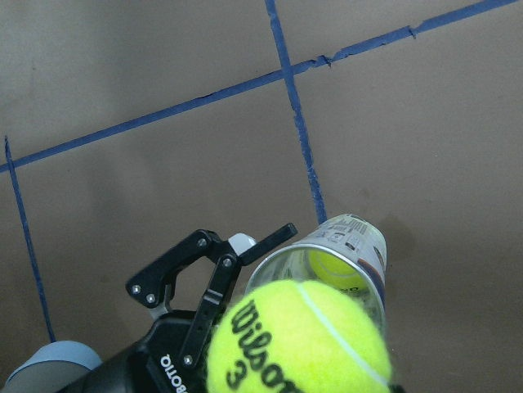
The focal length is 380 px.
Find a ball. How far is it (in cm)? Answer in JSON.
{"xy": [295, 337], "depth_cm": 12.6}
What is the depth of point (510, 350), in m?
0.360
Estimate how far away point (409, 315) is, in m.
0.384
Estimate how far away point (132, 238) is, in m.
0.471
